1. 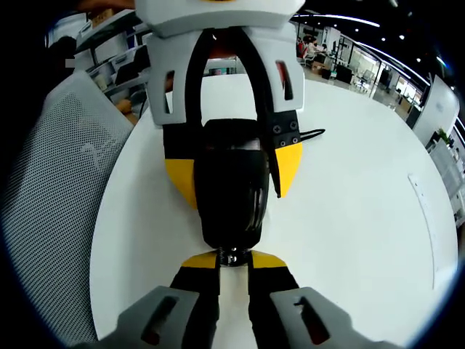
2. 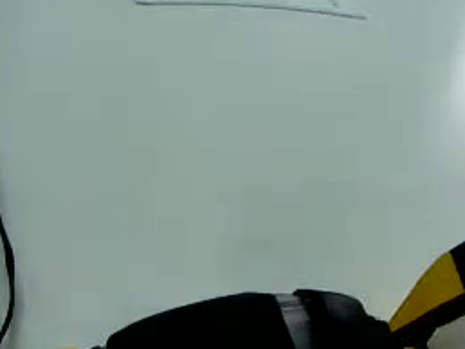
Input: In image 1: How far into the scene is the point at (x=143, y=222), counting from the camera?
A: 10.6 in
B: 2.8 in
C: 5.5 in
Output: C
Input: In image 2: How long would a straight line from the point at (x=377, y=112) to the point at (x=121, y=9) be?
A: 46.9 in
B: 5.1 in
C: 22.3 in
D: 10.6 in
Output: D
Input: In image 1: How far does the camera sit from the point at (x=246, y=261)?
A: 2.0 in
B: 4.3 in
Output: B
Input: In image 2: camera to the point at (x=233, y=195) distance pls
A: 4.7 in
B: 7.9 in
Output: B
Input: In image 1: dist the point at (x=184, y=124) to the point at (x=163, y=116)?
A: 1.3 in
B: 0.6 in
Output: B
